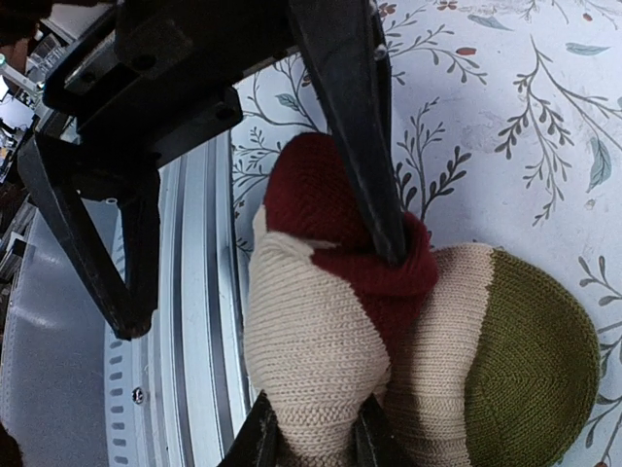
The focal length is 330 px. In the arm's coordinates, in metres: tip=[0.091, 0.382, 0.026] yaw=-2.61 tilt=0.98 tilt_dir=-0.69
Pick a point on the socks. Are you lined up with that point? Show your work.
Socks: at (321, 332)
Spot straight below the gripper: (316, 400)
Error right in the image ≈ 0.014 m
Error up in the image ≈ 0.018 m
Image right, in the arm's axes = (cos(yaw), sin(yaw)) = (cos(-2.61), sin(-2.61)) = (-0.862, -0.507)
Image up, in the arm's axes = (-sin(yaw), cos(yaw)) = (0.507, -0.862)
Move = error right × image right + error up × image up = 0.014 × (-0.862, -0.507) + 0.018 × (0.507, -0.862) = (-0.003, -0.023) m
Target = tip + move = (0.091, 0.382) + (-0.003, -0.023) = (0.088, 0.359) m
Distance to move = √((-0.003)² + (-0.023)²) = 0.023 m
Lined up (within 0.02 m)? 0.023 ≥ 0.02, so no
